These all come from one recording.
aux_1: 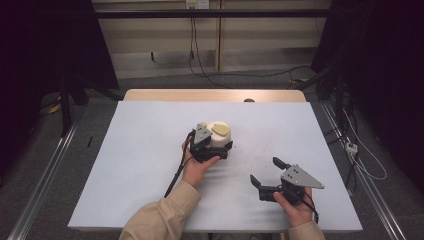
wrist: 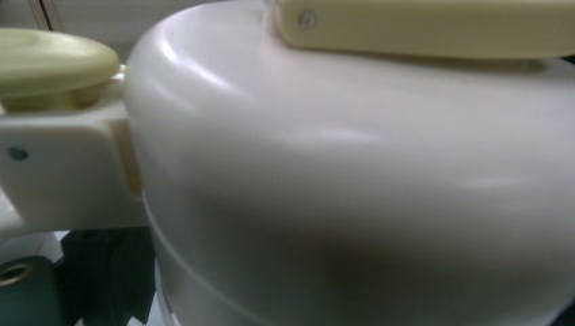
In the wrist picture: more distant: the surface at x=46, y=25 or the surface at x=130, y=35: the surface at x=130, y=35
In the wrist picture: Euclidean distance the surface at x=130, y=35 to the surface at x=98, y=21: 120 mm
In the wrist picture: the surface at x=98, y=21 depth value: 1129 mm
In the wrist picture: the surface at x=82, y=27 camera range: 1110 mm
